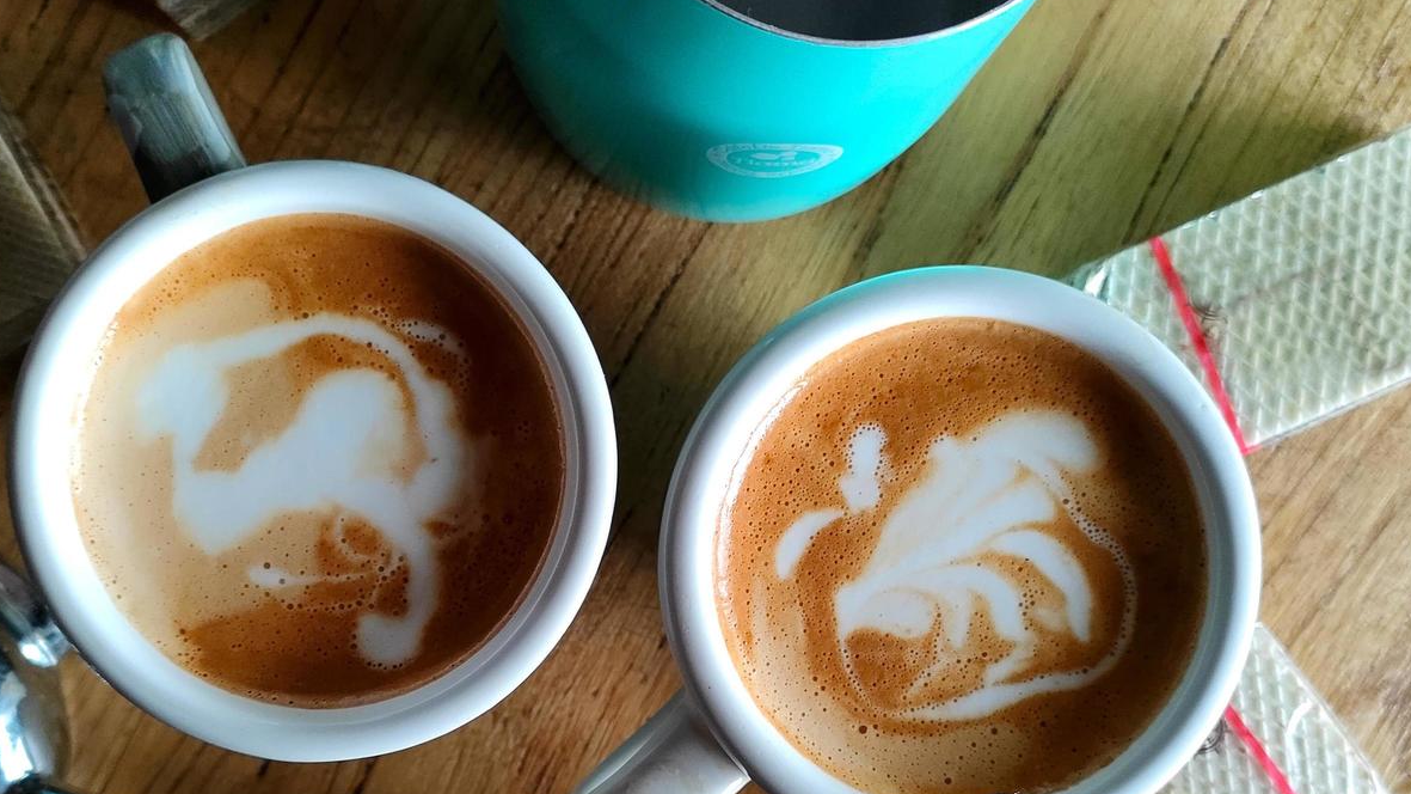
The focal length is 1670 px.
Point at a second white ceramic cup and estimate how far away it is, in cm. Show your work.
Pixel: (147, 250)
Edge pixels: (123, 57), (434, 737)
Apparent span = √((434 - 123)² + (737 - 57)²) = 748 px
Actual span ≈ 10.8 cm
Distance from the camera = focal length · actual span / apparent span = 1670 · 10.8 / 748 = 24.1 cm
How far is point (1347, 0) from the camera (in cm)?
28.3
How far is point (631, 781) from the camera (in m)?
0.244
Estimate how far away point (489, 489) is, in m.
0.259
